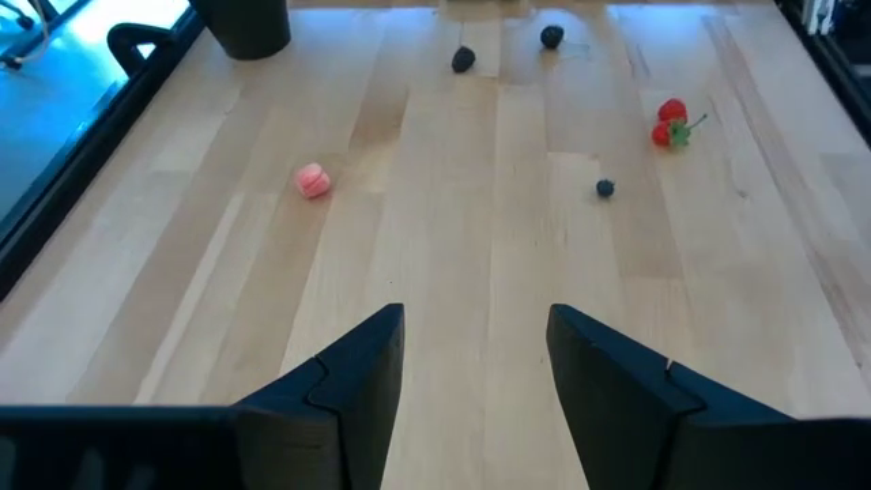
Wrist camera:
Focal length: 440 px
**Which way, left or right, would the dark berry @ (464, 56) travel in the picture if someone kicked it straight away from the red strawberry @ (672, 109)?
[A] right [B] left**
[B]

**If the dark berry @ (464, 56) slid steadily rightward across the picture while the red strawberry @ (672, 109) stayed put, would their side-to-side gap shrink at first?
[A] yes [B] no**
[A]

